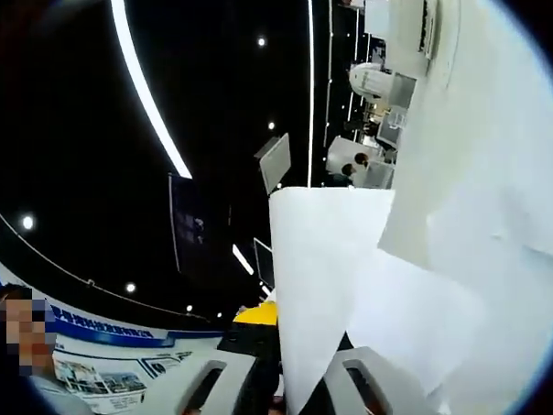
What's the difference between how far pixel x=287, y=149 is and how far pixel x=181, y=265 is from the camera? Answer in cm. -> Approx. 267.0 cm.
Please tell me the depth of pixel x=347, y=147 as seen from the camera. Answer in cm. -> Approx. 622.0 cm.
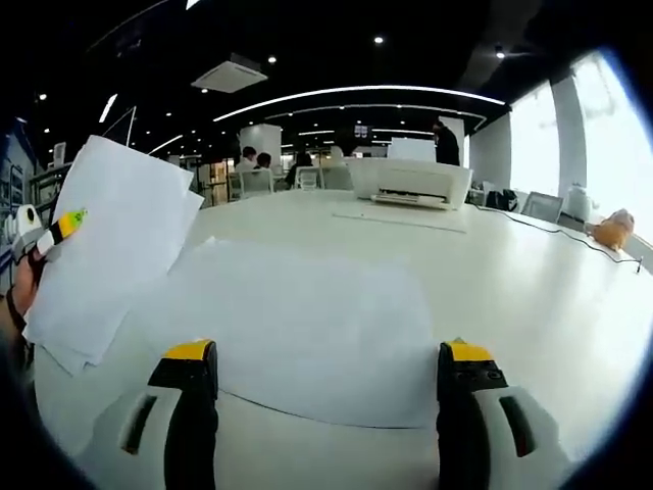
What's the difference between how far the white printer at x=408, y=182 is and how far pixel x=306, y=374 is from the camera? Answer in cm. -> Approx. 57.2 cm.
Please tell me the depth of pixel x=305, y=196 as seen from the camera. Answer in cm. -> Approx. 85.3 cm.
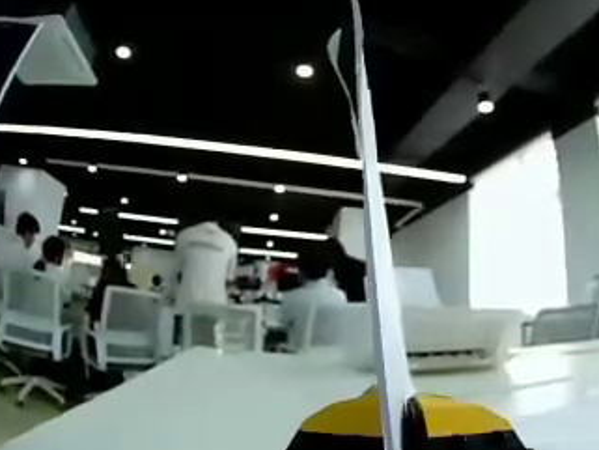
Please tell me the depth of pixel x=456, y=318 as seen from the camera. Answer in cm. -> Approx. 85.9 cm.
